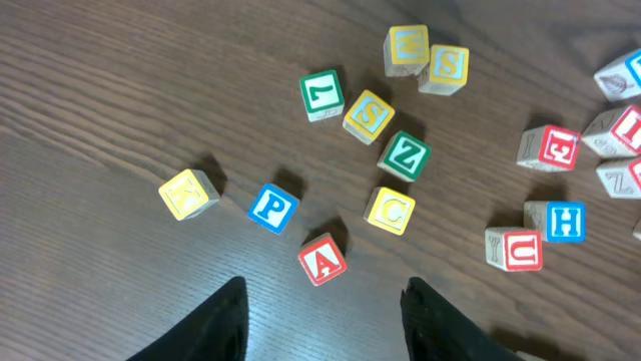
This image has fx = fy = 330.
teleop check: sideways distance from claw to the block, in centimeters? Positive means left. -0.2
Compute the distance along the gripper's forward axis from the finger tips to the block. I need it in centimeters. 12.9
